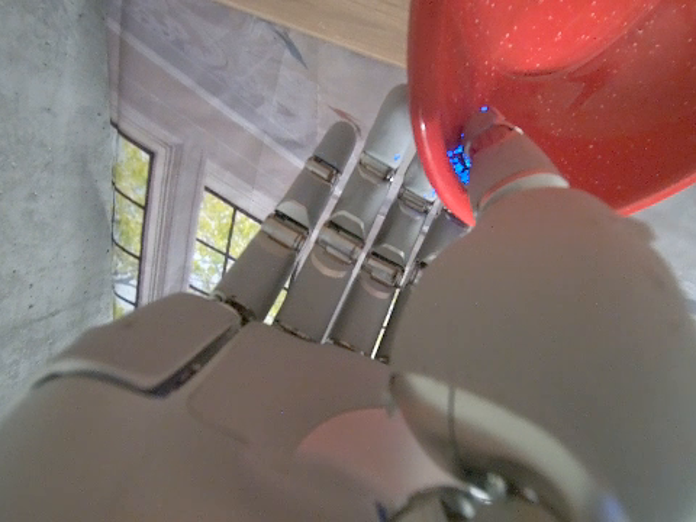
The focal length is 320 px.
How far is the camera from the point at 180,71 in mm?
477

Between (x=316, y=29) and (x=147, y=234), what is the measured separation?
0.38 metres

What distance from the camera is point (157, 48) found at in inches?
18.62

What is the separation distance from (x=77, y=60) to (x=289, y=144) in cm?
37.1

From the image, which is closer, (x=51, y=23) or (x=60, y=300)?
(x=51, y=23)

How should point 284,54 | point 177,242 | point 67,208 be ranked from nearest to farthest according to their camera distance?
point 284,54
point 177,242
point 67,208

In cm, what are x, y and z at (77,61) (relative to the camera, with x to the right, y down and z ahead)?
(-42.9, -29.2, 54.0)

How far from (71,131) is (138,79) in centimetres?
17.8

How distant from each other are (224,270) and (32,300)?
0.33 meters

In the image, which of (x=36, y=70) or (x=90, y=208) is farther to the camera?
(x=90, y=208)

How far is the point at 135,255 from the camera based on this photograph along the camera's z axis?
53.3 centimetres

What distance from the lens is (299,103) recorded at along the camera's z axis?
47.9 centimetres

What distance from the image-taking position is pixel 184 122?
490mm

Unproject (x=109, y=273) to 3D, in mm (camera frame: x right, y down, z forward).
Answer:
(-524, 26, 730)

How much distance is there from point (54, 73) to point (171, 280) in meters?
0.33

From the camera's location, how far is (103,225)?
0.68m

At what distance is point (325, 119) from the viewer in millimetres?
482

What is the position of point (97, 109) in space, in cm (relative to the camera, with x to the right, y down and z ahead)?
(-44.3, -24.8, 59.9)

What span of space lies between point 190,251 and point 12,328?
12.02 inches

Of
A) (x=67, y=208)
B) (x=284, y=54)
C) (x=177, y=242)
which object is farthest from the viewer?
(x=67, y=208)

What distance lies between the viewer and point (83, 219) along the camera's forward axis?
0.62 m

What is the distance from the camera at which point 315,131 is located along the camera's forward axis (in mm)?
484
